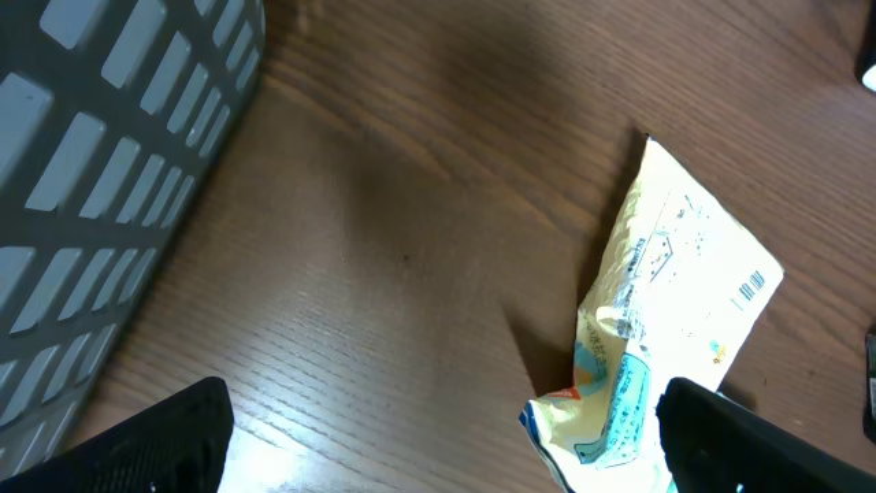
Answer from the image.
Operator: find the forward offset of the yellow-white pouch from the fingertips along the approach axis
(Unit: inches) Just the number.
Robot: 5.7
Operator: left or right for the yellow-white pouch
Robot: right
